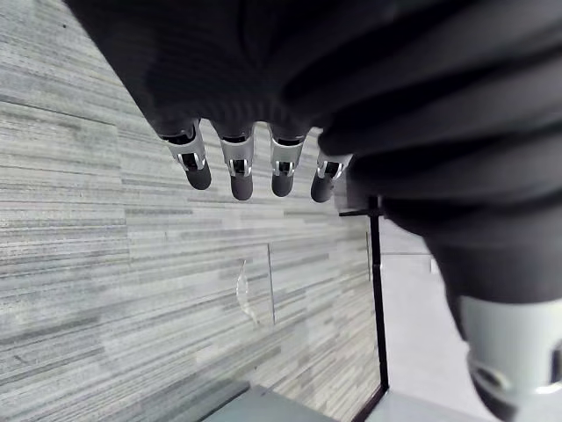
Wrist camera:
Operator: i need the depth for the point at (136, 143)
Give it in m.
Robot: The point at (136, 143) sits about 0.574 metres away.
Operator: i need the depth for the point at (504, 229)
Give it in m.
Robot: The point at (504, 229) sits about 0.064 metres away.
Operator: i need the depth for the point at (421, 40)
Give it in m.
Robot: The point at (421, 40) sits about 0.049 metres away.
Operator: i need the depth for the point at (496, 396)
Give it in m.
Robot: The point at (496, 396) sits about 0.109 metres away.
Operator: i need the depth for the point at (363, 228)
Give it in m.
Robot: The point at (363, 228) sits about 1.383 metres away.
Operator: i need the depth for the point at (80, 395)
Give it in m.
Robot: The point at (80, 395) sits about 0.479 metres away.
